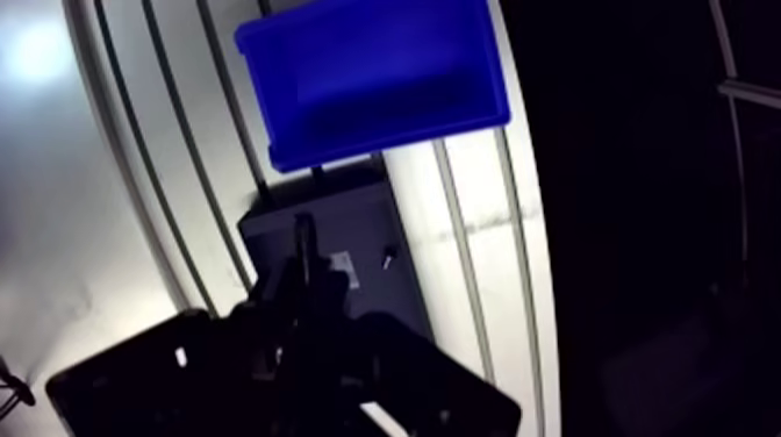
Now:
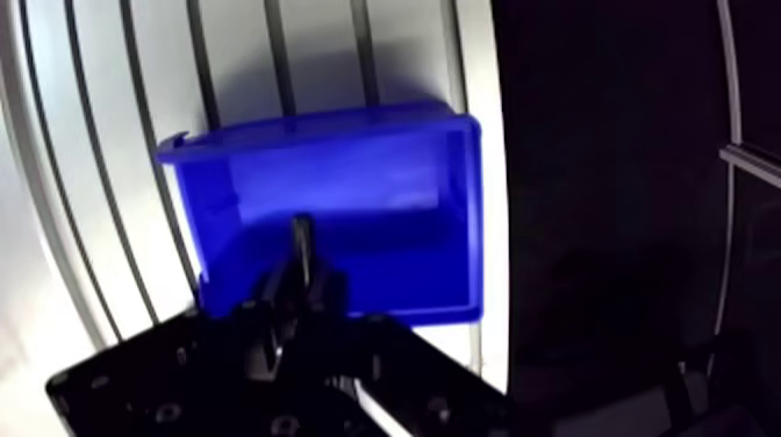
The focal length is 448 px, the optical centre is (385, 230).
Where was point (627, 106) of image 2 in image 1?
[621, 51]
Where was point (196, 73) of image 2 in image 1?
out of view
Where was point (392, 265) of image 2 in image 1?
[430, 111]
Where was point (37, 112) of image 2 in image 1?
[106, 48]
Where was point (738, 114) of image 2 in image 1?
[729, 47]
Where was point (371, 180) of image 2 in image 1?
[404, 52]
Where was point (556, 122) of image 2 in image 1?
[557, 74]
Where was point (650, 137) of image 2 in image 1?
[648, 79]
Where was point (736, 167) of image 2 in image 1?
[736, 99]
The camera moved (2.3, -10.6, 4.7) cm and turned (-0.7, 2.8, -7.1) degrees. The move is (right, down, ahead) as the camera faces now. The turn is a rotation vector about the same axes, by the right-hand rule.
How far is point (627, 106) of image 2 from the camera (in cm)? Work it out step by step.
Same point in image 1: (621, 51)
Lens distortion: too large to triangulate
Estimated depth ≈ 109.6 cm
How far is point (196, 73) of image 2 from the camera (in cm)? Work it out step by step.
Same point in image 1: out of view, so can't triangulate
Estimated depth ≈ 24.5 cm
